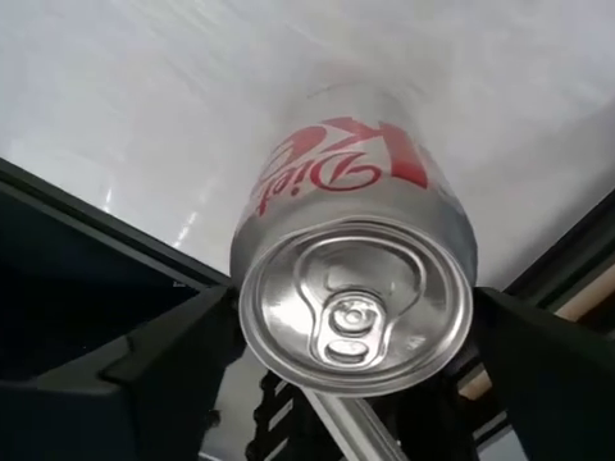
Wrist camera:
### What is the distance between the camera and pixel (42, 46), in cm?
Roughly 18.2cm from the viewpoint.

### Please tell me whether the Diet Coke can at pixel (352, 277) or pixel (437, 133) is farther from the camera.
Looks like pixel (437, 133).

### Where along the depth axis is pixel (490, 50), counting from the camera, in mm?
169mm, roughly.

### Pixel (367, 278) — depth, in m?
About 0.095m.

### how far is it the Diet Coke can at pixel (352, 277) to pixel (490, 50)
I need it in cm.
Close to 12.9cm.

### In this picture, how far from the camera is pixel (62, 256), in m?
The depth is 0.251m.

